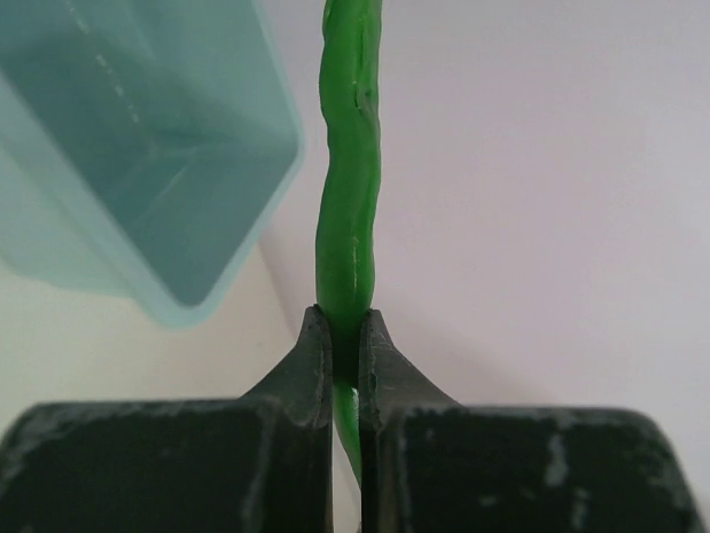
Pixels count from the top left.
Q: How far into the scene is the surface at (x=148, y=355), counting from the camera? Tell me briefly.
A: I'd estimate 408 millimeters.
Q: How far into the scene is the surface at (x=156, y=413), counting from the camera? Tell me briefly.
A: I'd estimate 34 millimeters.
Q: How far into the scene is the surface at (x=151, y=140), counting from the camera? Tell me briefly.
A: I'd estimate 395 millimeters.
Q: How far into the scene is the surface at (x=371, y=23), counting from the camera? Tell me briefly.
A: I'd estimate 131 millimeters.
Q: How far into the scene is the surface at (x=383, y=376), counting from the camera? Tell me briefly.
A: I'd estimate 90 millimeters.
